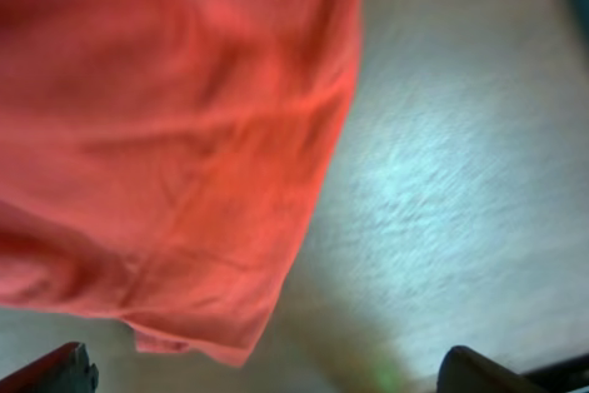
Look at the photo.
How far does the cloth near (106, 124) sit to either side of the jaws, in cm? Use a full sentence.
In the left-right direction, the cloth near (106, 124) is displaced from the claw by 6.4 centimetres left.
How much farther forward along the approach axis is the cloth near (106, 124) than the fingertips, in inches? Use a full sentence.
Along the gripper's pointing direction, the cloth near (106, 124) lies ahead of the fingertips by 3.6 inches.
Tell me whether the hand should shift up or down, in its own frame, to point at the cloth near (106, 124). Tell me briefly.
The gripper should go up.
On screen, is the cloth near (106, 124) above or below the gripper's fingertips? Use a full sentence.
The cloth near (106, 124) appears above the gripper's fingertips in the camera image.
